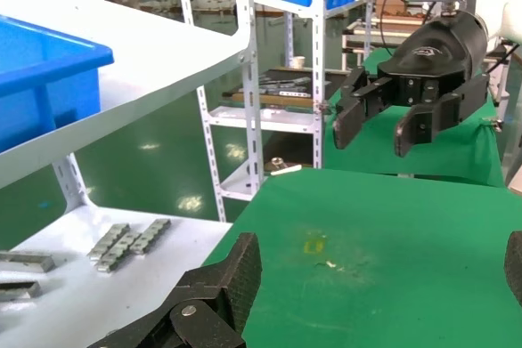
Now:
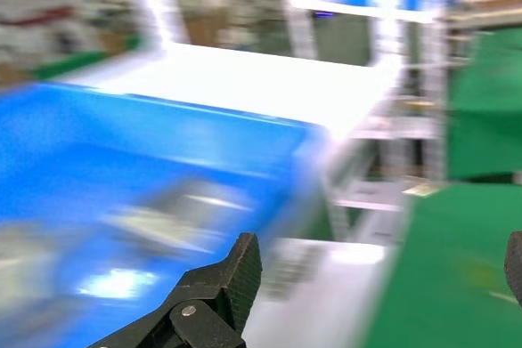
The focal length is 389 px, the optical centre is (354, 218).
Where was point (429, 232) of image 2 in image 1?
[272, 205]
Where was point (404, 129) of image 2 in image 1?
[287, 123]
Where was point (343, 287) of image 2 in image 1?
[185, 259]
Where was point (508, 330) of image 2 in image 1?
[318, 285]
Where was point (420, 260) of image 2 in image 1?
[256, 227]
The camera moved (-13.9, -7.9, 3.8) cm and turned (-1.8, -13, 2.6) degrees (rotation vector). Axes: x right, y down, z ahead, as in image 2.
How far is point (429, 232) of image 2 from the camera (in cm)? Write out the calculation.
In image 1: (272, 205)
Lens distortion: small
Corrected for the turn = (272, 205) rotated by (1.8, 13, -2.6) degrees = (361, 195)
Disparity in x = 361 - 429 = -68 px
Pixels from centre = 361 - 354 = 7 px
Depth = (focal length × move right - pixels from centre × move ahead) / disparity = (389 × (-13.9) - 7 × 3.8) / (-68) = (-5407.1 - 26.6) / (-68) = -5433.7 / (-68) = 79.9 cm
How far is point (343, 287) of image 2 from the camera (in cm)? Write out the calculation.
In image 1: (185, 259)
Lens distortion: small
Corrected for the turn = (185, 259) rotated by (1.8, 13, -2.6) degrees = (284, 249)
Disparity in x = 284 - 343 = -59 px
Pixels from centre = 284 - 354 = -70 px
Depth = (focal length × move right - pixels from centre × move ahead) / disparity = (389 × (-13.9) - (-70) × 3.8) / (-59) = (-5407.1 - (-266)) / (-59) = -5141.1 / (-59) = 87.1 cm
